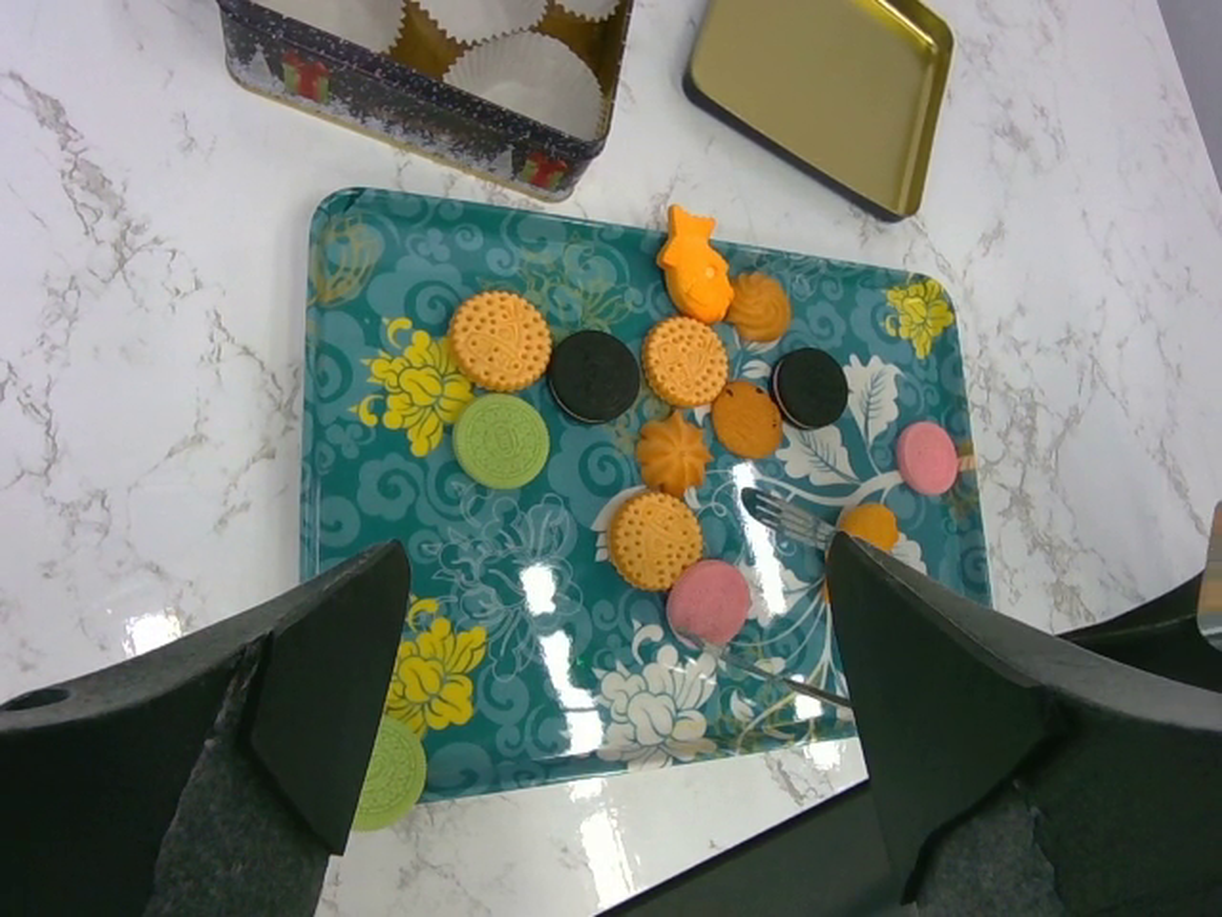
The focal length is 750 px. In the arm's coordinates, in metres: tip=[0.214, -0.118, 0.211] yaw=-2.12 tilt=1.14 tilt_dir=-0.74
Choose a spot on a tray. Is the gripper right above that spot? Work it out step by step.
Tray: pixel (833, 81)
Going straight down, the gripper lands at: (446, 597)
Offset right in the picture ≈ 0.231 m
Offset up in the picture ≈ 0.334 m
Picture right, in the arm's axes = (cos(yaw), sin(yaw)) = (cos(-2.12), sin(-2.12)) = (-0.522, -0.853)
Picture up, in the arm's axes = (-sin(yaw), cos(yaw)) = (0.853, -0.522)
Move = offset right · picture right + offset up · picture up = 0.231 · (-0.522, -0.853) + 0.334 · (0.853, -0.522) = (0.164, -0.371) m
Target = tip + move = (0.214, -0.118) + (0.164, -0.371) = (0.378, -0.489) m
Distance to move = √(0.164² + (-0.371)²) = 0.406 m
Lined up (within 0.02 m)? 0.406 ≥ 0.02, so no
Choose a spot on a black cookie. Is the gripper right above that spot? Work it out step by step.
Black cookie: pixel (592, 373)
Going straight down, the gripper lands at: (446, 597)
Offset right in the picture ≈ 0.062 m
Offset up in the picture ≈ 0.107 m
Picture right, in the arm's axes = (cos(yaw), sin(yaw)) = (cos(-2.12), sin(-2.12)) = (-0.522, -0.853)
Picture up, in the arm's axes = (-sin(yaw), cos(yaw)) = (0.853, -0.522)
Move = offset right · picture right + offset up · picture up = 0.062 · (-0.522, -0.853) + 0.107 · (0.853, -0.522) = (0.059, -0.109) m
Target = tip + move = (0.214, -0.118) + (0.059, -0.109) = (0.273, -0.227) m
Distance to move = √(0.059² + (-0.109)²) = 0.124 m
Lined up (within 0.02 m)? 0.124 ≥ 0.02, so no
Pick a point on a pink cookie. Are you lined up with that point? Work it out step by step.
Pink cookie: pixel (711, 597)
Going straight down, the gripper lands at: (446, 597)
Offset right in the picture ≈ 0.125 m
Offset up in the picture ≈ 0.001 m
Picture right, in the arm's axes = (cos(yaw), sin(yaw)) = (cos(-2.12), sin(-2.12)) = (-0.522, -0.853)
Picture up, in the arm's axes = (-sin(yaw), cos(yaw)) = (0.853, -0.522)
Move = offset right · picture right + offset up · picture up = 0.125 · (-0.522, -0.853) + 0.001 · (0.853, -0.522) = (-0.064, -0.107) m
Target = tip + move = (0.214, -0.118) + (-0.064, -0.107) = (0.150, -0.225) m
Distance to move = √((-0.064)² + (-0.107)²) = 0.125 m
Lined up (within 0.02 m)? 0.125 ≥ 0.02, so no
